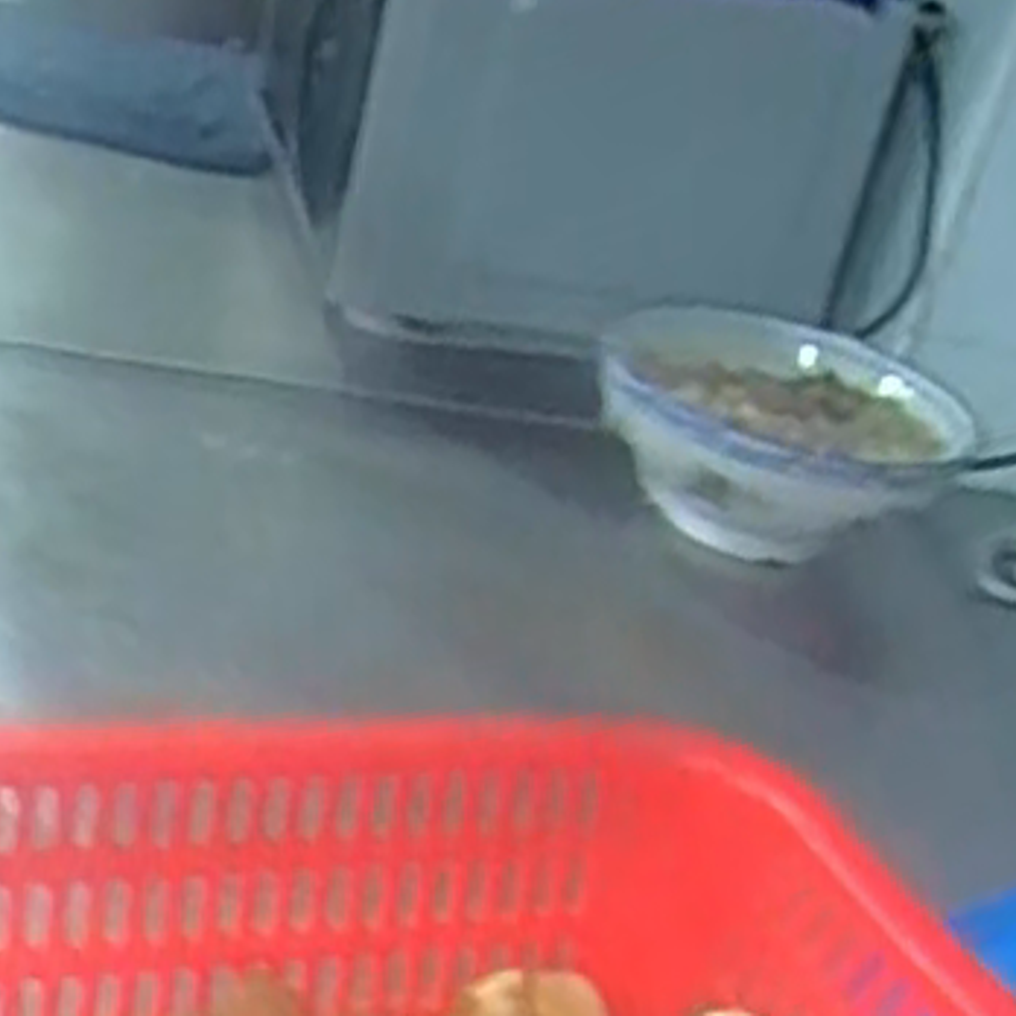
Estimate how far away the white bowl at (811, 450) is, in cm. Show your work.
Endpoints: (597, 361), (976, 446)
Actual size ≈ 22.4 cm
Size in pixels = √((976 − 597)² + (446 − 361)²) = 388 px
Focal length ≈ 1900 px
Distance = focal length × actual size / size in pixels = 1900 × 22.4 / 388 = 109.7 cm
